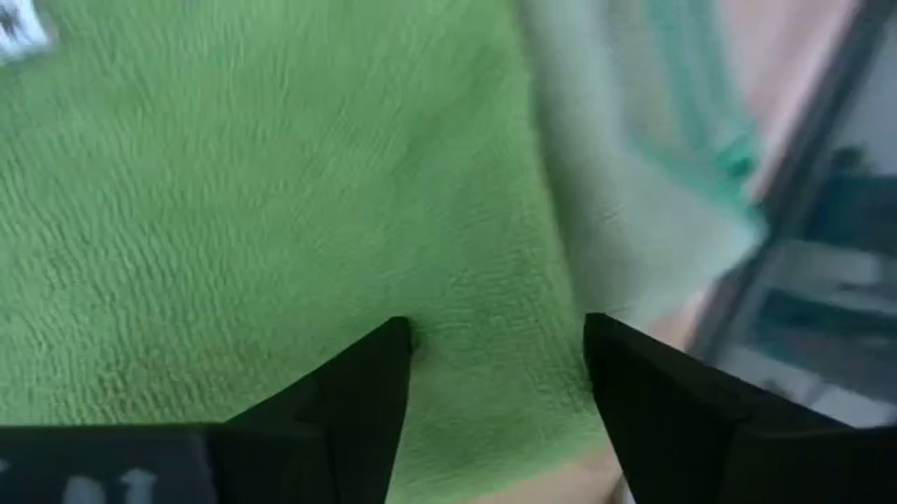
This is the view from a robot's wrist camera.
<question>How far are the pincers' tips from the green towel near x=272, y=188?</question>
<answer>6.4 centimeters.</answer>
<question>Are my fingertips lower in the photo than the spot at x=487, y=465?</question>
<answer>No.</answer>
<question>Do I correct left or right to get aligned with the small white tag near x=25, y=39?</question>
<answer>Left.</answer>
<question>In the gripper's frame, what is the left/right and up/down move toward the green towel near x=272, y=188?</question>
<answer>Left by 5.3 centimeters / up by 3.4 centimeters.</answer>
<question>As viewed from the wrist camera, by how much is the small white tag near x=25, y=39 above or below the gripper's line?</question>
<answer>Up by 6.5 centimeters.</answer>
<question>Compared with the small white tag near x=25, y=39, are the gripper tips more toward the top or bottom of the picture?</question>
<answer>Bottom.</answer>
